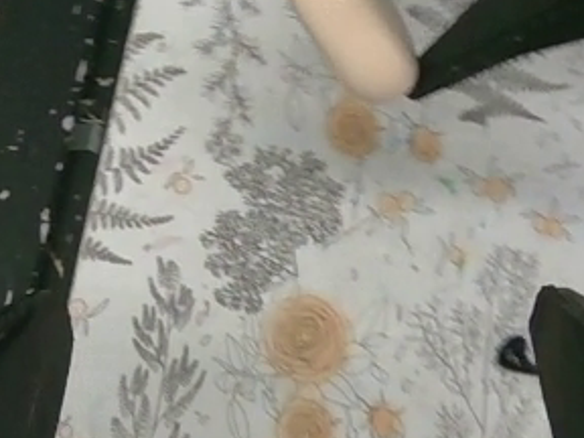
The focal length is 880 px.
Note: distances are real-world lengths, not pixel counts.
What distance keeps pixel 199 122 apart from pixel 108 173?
5.0 cm

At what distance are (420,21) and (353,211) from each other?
0.366 feet

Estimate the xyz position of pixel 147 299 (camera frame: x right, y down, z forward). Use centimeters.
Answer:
(-6.4, 3.6, 39.4)

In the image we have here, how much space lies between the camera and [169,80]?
0.417 m

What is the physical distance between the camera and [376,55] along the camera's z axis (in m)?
0.240

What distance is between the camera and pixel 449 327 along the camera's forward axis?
0.429 metres

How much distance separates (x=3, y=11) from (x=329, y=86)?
0.158m

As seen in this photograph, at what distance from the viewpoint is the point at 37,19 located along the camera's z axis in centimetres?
40.5

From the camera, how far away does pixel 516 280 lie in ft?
1.455

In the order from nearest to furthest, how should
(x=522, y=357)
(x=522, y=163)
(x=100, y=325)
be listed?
(x=100, y=325) → (x=522, y=357) → (x=522, y=163)

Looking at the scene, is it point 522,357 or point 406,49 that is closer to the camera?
point 406,49

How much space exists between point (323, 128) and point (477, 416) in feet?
0.520

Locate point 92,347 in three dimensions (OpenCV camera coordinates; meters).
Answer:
(-0.087, 0.056, 0.384)

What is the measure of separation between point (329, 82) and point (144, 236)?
4.76 inches

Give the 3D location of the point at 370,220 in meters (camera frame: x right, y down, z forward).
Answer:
(0.038, 0.000, 0.429)

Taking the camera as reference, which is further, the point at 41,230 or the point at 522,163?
the point at 522,163

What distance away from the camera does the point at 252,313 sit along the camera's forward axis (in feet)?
1.329

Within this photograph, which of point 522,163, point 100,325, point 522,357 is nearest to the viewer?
point 100,325

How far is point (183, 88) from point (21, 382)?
304 millimetres

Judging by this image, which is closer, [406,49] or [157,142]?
[406,49]

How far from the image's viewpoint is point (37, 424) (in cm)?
13.1

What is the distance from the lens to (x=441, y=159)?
1.463 ft

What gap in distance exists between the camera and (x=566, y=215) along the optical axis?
45.8 cm
